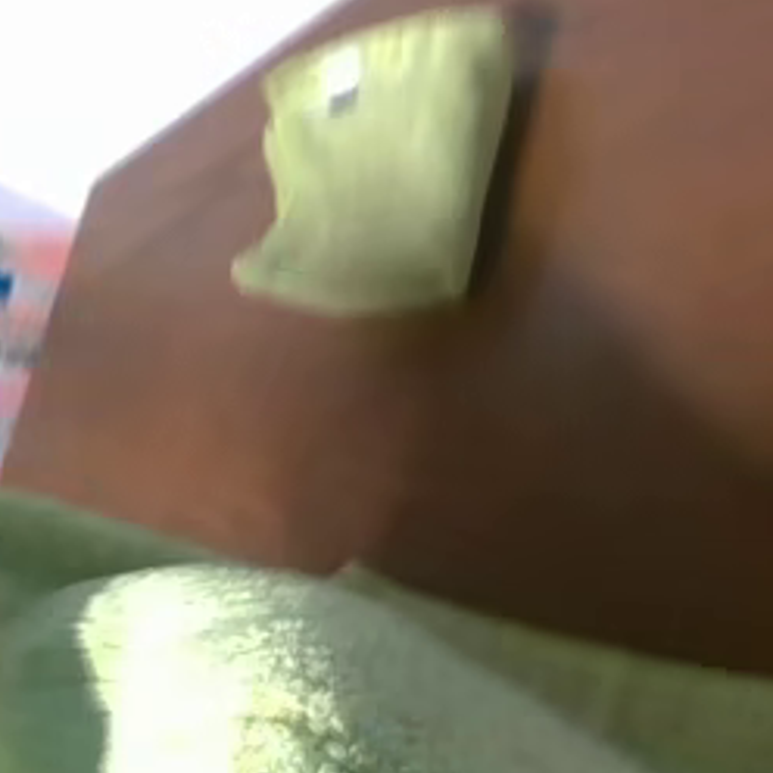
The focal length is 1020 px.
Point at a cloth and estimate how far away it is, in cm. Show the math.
Position in the image: (388, 104)
Edge pixels: (349, 314), (400, 19)
Size in the image = sqrt((400 - 349)^2 + (314 - 19)^2) = 299 px
Physical size: about 13.6 cm
Distance from the camera = focal length * physical size / size in the image = 1020 * 13.6 / 299 = 46.4 cm
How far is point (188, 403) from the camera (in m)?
0.643
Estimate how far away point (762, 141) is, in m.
0.334
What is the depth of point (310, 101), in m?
0.511
